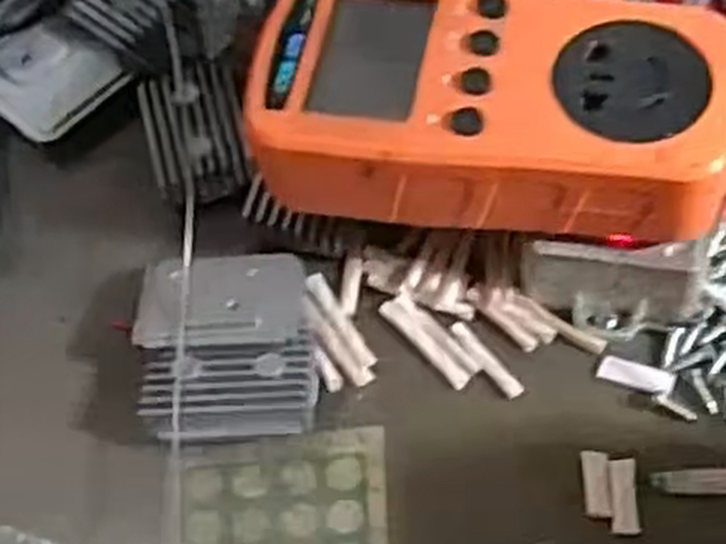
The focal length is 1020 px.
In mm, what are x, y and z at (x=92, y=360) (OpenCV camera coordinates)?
(-79, 27, 317)

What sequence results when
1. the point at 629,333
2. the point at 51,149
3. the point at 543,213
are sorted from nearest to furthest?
the point at 543,213 < the point at 629,333 < the point at 51,149

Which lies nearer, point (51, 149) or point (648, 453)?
point (648, 453)

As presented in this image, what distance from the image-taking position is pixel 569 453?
0.926 ft

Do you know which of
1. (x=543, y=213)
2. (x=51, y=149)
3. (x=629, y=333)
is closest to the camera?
(x=543, y=213)

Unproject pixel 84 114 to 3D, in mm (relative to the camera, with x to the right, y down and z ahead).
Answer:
(-87, -49, 354)

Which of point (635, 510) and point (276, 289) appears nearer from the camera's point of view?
point (635, 510)

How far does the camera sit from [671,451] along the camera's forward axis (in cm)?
27.8

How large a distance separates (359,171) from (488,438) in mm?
83

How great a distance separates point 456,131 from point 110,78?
5.58 inches

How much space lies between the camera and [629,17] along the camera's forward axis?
28.0 centimetres

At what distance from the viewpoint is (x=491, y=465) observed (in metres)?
0.284

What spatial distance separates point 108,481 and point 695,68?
197mm

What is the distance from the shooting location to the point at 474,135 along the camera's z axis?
10.43 inches

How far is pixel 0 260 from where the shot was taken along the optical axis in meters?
0.341

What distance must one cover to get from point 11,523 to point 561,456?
0.151 m

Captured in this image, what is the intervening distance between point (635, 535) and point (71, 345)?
0.575ft

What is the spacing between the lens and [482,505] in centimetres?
27.8

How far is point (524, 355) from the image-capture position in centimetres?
30.2

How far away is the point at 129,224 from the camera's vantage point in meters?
0.343

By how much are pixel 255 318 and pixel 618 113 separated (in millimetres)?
115

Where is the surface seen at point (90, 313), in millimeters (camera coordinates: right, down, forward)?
(-81, 14, 326)

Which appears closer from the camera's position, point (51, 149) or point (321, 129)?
point (321, 129)
